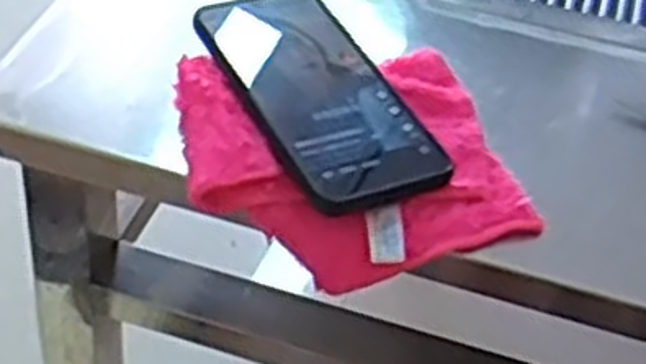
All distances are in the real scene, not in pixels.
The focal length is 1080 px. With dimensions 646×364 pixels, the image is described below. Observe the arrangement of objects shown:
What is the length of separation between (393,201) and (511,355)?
17.7 centimetres

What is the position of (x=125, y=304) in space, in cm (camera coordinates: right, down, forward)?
(-11.6, 7.1, 63.4)

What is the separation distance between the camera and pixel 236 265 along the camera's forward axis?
64.8cm

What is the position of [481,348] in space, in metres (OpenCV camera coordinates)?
(0.091, 0.095, 0.625)

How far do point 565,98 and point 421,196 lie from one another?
0.125m

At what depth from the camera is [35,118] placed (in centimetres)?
150.1

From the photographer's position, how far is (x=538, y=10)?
64.7 cm

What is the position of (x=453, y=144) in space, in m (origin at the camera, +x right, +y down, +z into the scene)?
(0.063, -0.018, 0.523)

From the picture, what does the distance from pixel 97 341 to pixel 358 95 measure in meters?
0.254

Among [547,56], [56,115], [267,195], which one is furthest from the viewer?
[56,115]

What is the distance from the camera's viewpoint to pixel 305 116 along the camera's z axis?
51.3 centimetres

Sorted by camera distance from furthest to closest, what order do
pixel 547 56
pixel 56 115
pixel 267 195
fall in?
pixel 56 115, pixel 547 56, pixel 267 195

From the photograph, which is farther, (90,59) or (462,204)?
(90,59)

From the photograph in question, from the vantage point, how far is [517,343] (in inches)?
24.51

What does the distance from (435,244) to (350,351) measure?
151mm

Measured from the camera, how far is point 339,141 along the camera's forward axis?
0.506 m

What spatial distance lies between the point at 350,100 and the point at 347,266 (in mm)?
88

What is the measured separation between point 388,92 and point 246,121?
7.6 cm

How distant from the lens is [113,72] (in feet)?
5.048

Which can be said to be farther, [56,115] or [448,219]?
[56,115]

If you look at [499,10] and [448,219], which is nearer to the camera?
[448,219]

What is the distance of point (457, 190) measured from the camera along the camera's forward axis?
1.666 feet

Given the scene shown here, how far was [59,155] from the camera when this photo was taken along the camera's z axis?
535mm
